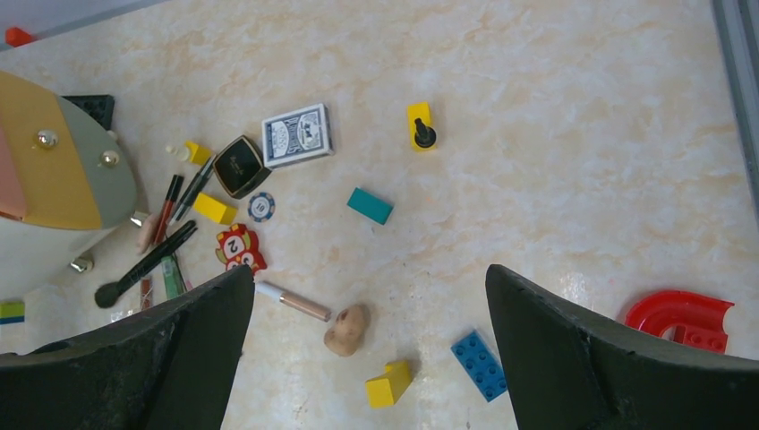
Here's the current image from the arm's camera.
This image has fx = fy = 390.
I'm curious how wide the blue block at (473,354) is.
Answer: 3.1 cm wide.
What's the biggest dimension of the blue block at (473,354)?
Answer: 6.4 cm or so.
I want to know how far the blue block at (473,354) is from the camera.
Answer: The blue block at (473,354) sits about 40.1 cm away.
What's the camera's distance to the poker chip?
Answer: That's 51.1 cm.
